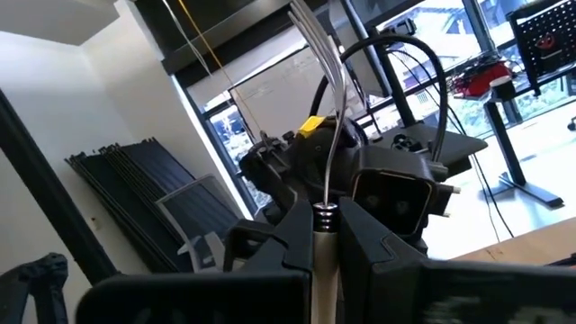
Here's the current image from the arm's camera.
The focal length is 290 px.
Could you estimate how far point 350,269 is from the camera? 0.3 feet
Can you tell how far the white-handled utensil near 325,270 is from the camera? 0.3 feet
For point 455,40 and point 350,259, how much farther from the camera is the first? 9.9 feet
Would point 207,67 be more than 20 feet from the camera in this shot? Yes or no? No
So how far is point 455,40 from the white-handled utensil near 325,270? 12.1 feet
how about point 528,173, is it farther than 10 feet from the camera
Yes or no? No
